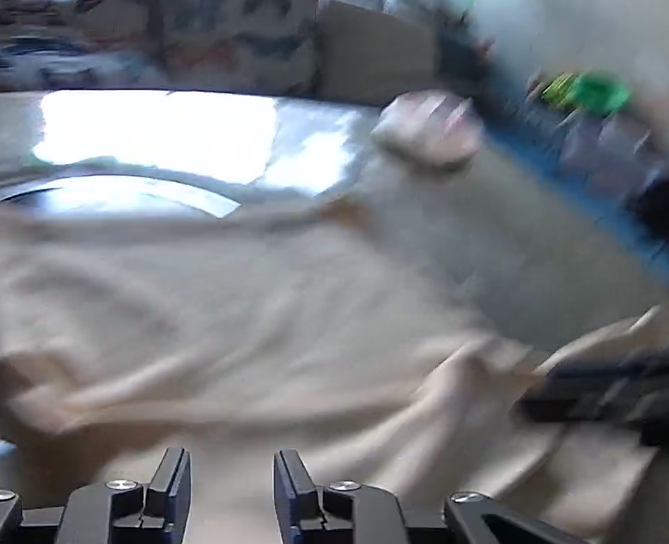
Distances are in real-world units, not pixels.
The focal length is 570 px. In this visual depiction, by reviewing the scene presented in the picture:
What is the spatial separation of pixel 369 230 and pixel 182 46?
1.605m

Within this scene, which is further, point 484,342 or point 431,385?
point 484,342

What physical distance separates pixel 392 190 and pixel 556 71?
2.357m

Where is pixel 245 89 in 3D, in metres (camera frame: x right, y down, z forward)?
(-0.290, -0.642, 1.882)

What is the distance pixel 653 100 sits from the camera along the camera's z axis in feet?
6.790

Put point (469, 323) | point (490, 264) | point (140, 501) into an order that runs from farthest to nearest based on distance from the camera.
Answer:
1. point (490, 264)
2. point (469, 323)
3. point (140, 501)

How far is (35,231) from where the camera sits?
0.313 meters

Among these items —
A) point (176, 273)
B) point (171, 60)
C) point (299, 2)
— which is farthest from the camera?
point (299, 2)

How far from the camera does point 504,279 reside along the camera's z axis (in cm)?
45.7

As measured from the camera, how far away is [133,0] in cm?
162.9

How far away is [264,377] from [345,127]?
18.36 inches

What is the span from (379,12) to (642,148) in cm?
118.6

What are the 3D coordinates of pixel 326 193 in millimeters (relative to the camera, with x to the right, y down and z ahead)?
(-6, -69, 493)

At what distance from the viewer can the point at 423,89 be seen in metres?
2.312

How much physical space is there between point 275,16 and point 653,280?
1.694 m

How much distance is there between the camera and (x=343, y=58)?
2.102 m

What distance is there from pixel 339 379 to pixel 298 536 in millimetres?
190

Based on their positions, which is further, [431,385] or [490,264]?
[490,264]

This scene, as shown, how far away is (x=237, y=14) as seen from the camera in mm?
1815

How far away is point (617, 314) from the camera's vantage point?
48.5 centimetres

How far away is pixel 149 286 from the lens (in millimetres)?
309

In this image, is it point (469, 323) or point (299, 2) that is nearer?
point (469, 323)

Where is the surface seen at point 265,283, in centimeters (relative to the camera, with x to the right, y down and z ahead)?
(-4.2, 0.7, 34.4)
